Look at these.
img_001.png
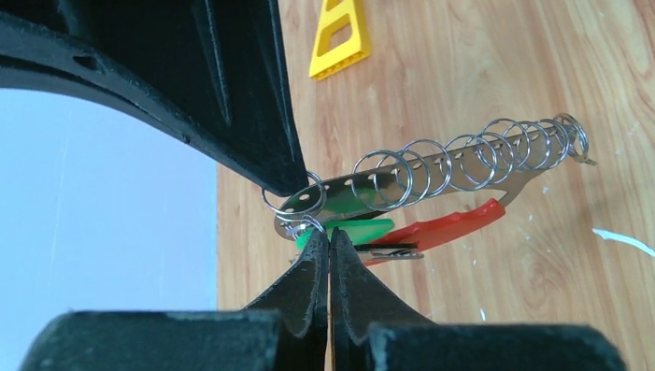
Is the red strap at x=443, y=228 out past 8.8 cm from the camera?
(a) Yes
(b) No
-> a
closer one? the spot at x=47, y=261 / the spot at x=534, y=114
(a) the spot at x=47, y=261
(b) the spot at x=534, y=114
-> b
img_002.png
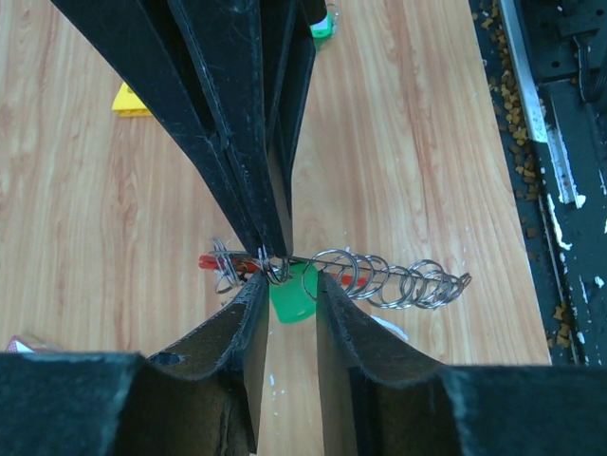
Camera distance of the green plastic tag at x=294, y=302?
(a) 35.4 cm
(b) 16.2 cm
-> b
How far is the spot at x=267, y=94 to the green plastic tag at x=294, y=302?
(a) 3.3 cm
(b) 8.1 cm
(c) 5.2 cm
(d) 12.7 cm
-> b
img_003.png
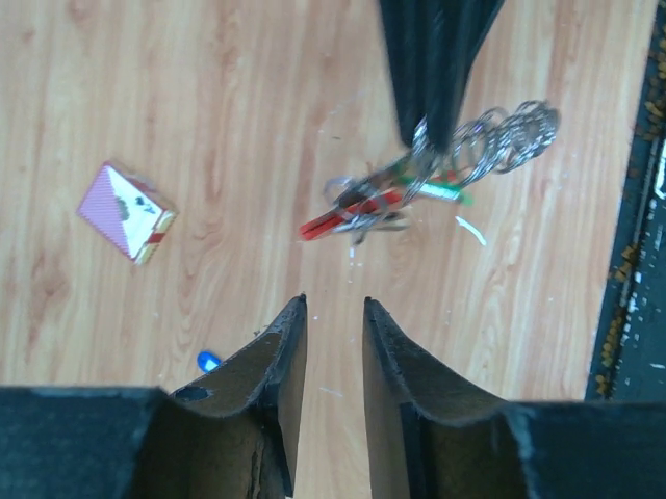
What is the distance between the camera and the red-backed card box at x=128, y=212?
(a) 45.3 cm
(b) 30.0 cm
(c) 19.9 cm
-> a
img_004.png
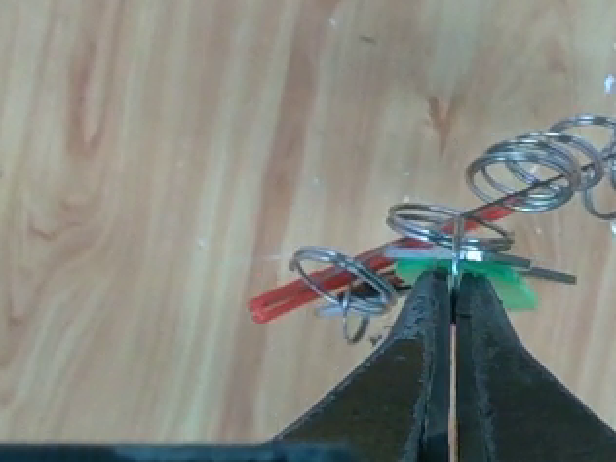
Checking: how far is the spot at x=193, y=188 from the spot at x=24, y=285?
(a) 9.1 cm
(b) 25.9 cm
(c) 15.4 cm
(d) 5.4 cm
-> a
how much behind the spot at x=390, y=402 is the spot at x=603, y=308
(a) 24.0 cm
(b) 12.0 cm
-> a
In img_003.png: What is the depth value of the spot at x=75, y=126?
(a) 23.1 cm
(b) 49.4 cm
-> b
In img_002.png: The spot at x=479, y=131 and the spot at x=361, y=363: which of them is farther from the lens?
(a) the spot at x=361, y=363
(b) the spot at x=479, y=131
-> b
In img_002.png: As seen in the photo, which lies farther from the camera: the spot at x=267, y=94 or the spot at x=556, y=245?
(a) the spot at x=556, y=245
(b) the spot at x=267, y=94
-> a
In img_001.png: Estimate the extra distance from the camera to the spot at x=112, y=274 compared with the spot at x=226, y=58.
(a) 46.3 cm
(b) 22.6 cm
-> a
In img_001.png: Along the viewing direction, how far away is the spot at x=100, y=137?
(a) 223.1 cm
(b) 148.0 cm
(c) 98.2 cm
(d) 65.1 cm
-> d
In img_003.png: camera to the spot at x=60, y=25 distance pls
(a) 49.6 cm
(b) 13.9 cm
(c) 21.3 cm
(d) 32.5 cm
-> a
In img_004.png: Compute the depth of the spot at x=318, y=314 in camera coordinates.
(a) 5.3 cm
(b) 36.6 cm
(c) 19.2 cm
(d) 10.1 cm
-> b
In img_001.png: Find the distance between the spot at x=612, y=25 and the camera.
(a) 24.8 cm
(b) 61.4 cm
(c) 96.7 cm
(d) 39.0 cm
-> a
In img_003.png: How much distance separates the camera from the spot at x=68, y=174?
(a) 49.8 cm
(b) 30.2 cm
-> a
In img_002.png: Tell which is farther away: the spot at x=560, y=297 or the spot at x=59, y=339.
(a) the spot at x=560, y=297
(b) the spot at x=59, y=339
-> b
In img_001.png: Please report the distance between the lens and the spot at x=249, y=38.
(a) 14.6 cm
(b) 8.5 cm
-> a
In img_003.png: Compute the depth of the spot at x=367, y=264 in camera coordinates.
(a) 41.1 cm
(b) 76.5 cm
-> a
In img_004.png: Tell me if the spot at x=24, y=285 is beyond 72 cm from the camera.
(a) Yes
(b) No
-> b
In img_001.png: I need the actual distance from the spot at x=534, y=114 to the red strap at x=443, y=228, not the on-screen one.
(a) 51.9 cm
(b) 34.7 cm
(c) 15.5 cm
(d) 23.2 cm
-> c
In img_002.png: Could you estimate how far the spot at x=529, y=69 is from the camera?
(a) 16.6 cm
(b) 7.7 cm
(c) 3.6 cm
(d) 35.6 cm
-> d
